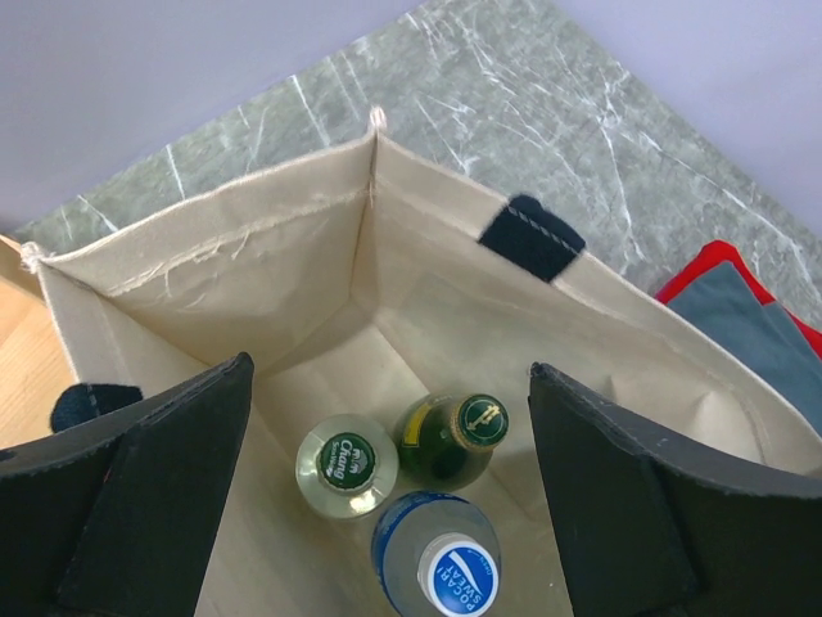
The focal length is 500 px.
I need to line up with the Chang bottle seen at (452, 459). How far sideways (mm)? Digits only. Use signs: + is right.
Answer:
+31
To center the gripper on the dark green cap seen at (347, 462), go left or right?
Answer:
left
Give the lateral move that would center the gripper on the canvas bag seen at (315, 298). In mm, please. Digits only. Positive means right.
Answer:
-62
Along the tool's pointing axis, how far past the tip is the Chang bottle seen at (452, 459) (mm)? Digits only.
Answer:
39
How far must the jaws travel forward to reach the level of the canvas bag seen at (315, 298) (mm)? Digits only.
Answer:
149
Please report the distance between the lens and the dark green cap seen at (347, 462). In mm, please. Digits only.
Answer:
247
